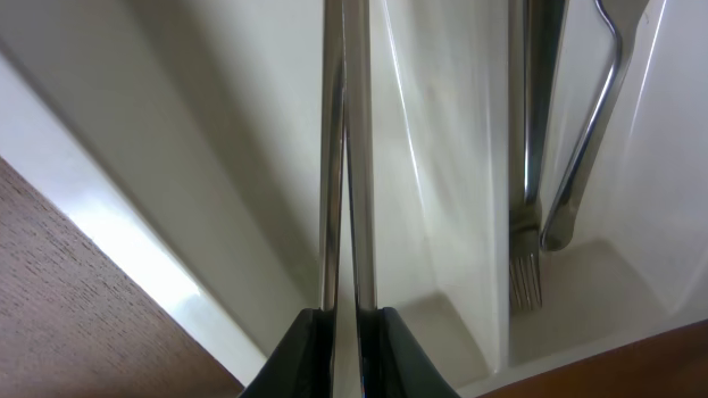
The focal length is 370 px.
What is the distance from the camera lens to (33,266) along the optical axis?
15.7 cm

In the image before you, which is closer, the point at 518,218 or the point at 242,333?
the point at 242,333

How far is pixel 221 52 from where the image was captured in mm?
119

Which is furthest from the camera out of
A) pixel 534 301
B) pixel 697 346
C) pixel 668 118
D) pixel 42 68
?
pixel 697 346

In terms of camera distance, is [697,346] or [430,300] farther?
[697,346]

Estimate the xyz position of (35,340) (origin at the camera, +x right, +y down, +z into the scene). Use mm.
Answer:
(-160, 71, 183)

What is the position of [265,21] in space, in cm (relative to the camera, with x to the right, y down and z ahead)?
(-2.8, -5.7, 11.7)

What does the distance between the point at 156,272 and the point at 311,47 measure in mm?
86

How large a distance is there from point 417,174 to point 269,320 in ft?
0.290

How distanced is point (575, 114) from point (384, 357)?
0.480ft

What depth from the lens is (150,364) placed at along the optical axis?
21.2 centimetres

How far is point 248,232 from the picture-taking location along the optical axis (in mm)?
153

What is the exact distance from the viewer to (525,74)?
14.3 centimetres

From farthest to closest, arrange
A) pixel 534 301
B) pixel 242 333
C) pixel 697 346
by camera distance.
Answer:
pixel 697 346
pixel 534 301
pixel 242 333

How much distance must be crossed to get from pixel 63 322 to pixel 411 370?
19.5cm

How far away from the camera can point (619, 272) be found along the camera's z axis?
0.210m

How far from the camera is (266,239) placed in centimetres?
16.6

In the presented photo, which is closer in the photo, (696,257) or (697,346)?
(696,257)

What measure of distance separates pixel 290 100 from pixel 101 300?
13.7 cm

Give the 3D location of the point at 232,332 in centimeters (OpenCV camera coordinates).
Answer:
(-4.2, 4.6, 12.6)

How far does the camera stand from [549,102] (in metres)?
0.155

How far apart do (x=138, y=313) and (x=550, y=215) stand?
0.224 metres

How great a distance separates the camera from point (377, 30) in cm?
12.5
